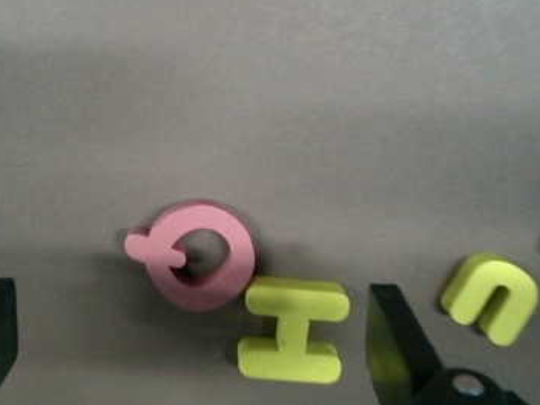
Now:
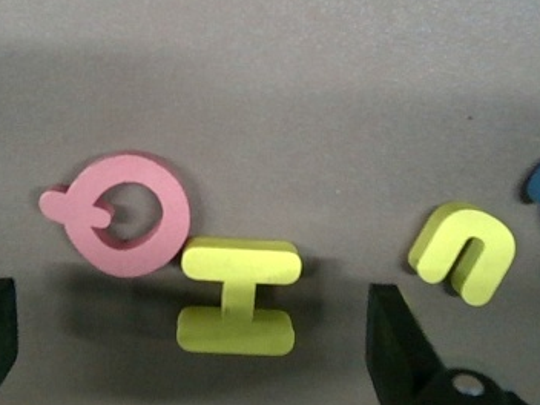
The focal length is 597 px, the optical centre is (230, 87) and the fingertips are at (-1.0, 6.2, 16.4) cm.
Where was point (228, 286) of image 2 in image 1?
[284, 320]
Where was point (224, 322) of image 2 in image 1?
[280, 353]
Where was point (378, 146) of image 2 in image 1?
[417, 200]
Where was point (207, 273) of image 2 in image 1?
[266, 309]
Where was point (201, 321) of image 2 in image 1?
[259, 351]
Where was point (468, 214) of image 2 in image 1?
[496, 264]
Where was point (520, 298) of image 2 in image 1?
out of view
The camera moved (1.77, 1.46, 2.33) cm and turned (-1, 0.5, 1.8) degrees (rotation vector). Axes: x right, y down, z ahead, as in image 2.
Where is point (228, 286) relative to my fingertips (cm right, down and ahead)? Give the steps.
Same point in image 1: (284, 320)
Lens distortion: small
With the camera's turn undone = (284, 320) rotated by (1, -0.5, -1.8) degrees = (285, 306)
Parallax in x = 285 - 228 = 57 px
Pixels from centre = 285 - 230 = 55 px
Depth = (focal length · move right - pixels from centre · move ahead) / parallax = (597 · 1.77 - 55 · 2.33) / 57 = (1056.69 - 128.15) / 57 = 928.54 / 57 = 16.3 cm
Right of the camera = (x - centre x) · depth / focal length = (228 - 230) · 16.3 / 597 = -0.1 cm
Down from the camera = (y - centre y) · depth / focal length = (286 - 87) · 16.3 / 597 = 5.4 cm
From the fingertips = (right, down, depth) - fingertips = (-0.1, 5.4, 16.3) - (-1.0, 6.2, 16.4) = (0.9, -0.8, -0.1) cm
Would closing now pinch that exact spot? yes
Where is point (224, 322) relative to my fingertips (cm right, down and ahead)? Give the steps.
Same point in image 1: (280, 353)
Lens distortion: small
With the camera's turn undone = (280, 353) rotated by (1, -0.5, -1.8) degrees = (282, 339)
Parallax in x = 282 - 224 = 58 px
Pixels from centre = 282 - 230 = 52 px
Depth = (focal length · move right - pixels from centre · move ahead) / parallax = (597 · 1.77 - 52 · 2.33) / 58 = (1056.69 - 121.16) / 58 = 935.53 / 58 = 16.1 cm
Right of the camera = (x - centre x) · depth / focal length = (224 - 230) · 16.1 / 597 = -0.2 cm
Down from the camera = (y - centre y) · depth / focal length = (322 - 87) · 16.1 / 597 = 6.3 cm
From the fingertips = (right, down, depth) - fingertips = (-0.2, 6.3, 16.1) - (-1.0, 6.2, 16.4) = (0.8, 0.1, -0.3) cm
Would closing now pinch that exact spot? yes
